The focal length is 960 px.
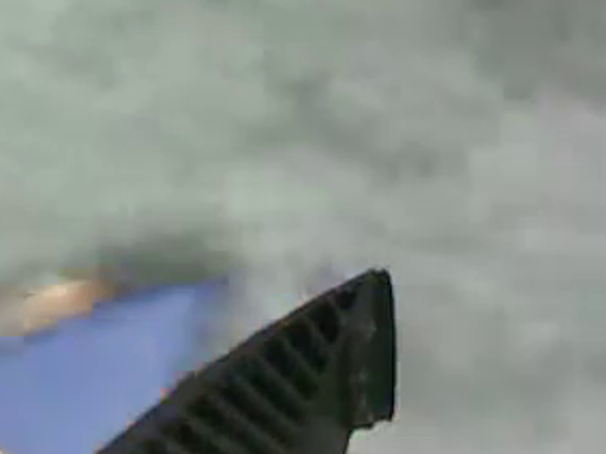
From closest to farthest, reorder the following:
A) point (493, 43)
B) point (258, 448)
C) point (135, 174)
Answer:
1. point (258, 448)
2. point (493, 43)
3. point (135, 174)

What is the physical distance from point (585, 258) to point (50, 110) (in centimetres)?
10.3

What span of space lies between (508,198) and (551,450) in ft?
0.153

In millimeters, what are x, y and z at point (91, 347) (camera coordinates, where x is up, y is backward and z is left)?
(-22, -191, 39)

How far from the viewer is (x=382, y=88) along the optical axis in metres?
0.169

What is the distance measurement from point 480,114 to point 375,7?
2.6 cm

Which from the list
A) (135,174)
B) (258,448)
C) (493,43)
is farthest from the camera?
(135,174)

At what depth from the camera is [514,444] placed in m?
0.175

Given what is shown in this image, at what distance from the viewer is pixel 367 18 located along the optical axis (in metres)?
0.167

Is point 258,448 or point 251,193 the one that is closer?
point 258,448

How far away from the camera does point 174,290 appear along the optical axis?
18.8 cm

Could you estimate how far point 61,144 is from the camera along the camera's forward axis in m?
0.191

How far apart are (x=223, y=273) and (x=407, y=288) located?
0.035 meters

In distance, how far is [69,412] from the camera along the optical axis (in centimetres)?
19.6

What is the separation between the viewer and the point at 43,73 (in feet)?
0.620

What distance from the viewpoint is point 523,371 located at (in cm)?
17.2

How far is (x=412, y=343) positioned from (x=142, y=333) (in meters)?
0.050

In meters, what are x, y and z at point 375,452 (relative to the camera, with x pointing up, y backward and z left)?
(-0.042, -0.184, -0.014)

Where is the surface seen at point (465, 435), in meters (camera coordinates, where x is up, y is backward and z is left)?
(-0.038, -0.178, -0.030)

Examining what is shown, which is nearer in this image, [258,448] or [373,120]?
[258,448]

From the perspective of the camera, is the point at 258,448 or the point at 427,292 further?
the point at 427,292

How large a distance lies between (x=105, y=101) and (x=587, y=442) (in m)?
0.108

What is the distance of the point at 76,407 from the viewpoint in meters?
0.196
